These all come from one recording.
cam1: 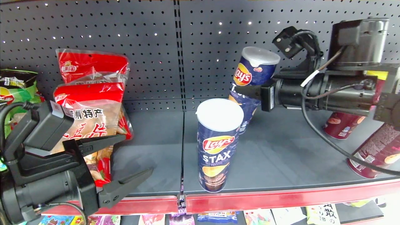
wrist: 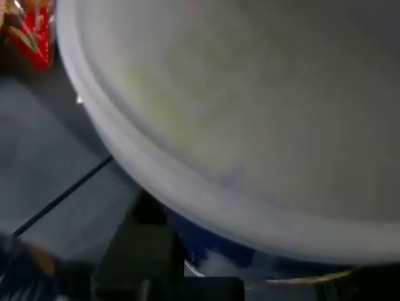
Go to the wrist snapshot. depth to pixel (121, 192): 29.9 cm
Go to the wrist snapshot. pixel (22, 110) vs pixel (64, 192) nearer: pixel (64, 192)
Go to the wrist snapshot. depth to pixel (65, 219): 28.7 cm
